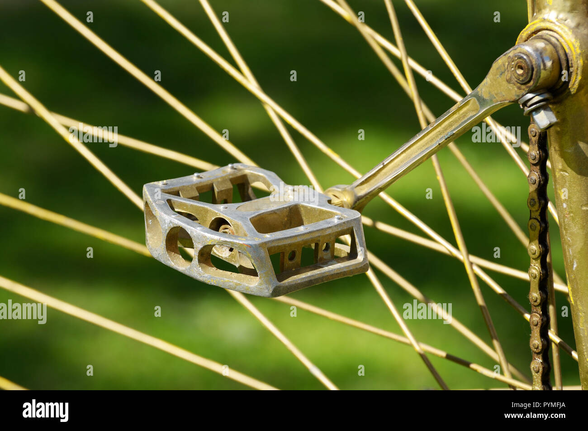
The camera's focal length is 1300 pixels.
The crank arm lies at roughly 61.7 centimeters from the camera.
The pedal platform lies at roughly 63.2 centimeters from the camera.
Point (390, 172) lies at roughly 66.0 centimeters from the camera.
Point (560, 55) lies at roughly 58.7 centimeters from the camera.
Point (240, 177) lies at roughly 72.8 centimeters from the camera.
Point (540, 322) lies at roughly 66.7 centimeters from the camera.
